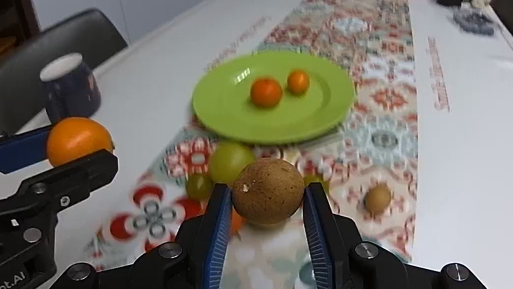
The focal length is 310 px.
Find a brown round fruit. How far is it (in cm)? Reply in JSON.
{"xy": [268, 190], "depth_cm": 11.1}
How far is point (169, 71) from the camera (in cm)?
52.8
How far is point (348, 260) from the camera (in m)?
0.07
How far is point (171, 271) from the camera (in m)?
0.07
